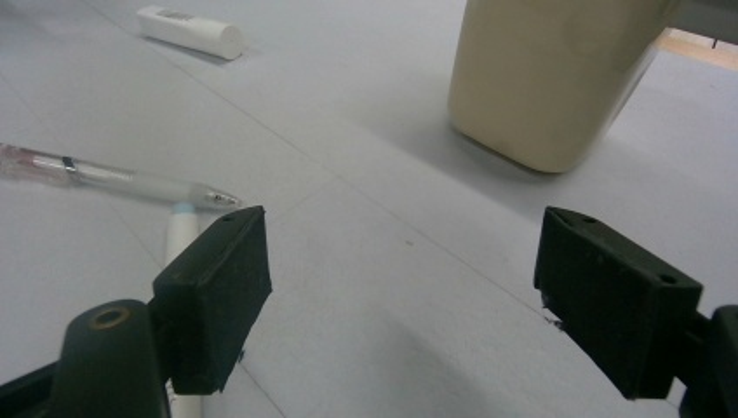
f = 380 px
Prompt: So how far away from us is the white stick at column 178, row 232 in this picture?
A: 6.2 cm B: 16.8 cm C: 10.2 cm D: 3.7 cm
Response: B

Prompt: How far away does the surface at column 58, row 206 sit from the point where this was shot?
A: 7.6 cm B: 11.8 cm C: 18.2 cm
Response: C

Prompt: What depth would a depth sensor at the camera report for the small white tube at column 192, row 28?
A: 27.4 cm B: 14.4 cm C: 52.5 cm
Response: A

Prompt: Compute the depth of the beige square cup at column 559, row 79 in camera coordinates.
A: 16.4 cm B: 9.0 cm C: 4.9 cm D: 30.0 cm
Response: A

Prompt: whether the surface at column 627, row 168 is farther from the viewer than the surface at column 491, row 331
A: No B: Yes
Response: B

Prompt: I'd like the distance from the camera to the surface at column 176, row 324.
A: 11.1 cm B: 6.5 cm
Response: B

Prompt: Which is nearer to the camera, would you say: the surface at column 288, row 213 or the surface at column 301, row 105?
A: the surface at column 301, row 105 B: the surface at column 288, row 213
Response: B

Prompt: What distance is the surface at column 462, row 40 from the camera at?
A: 12.1 cm B: 18.8 cm
Response: B

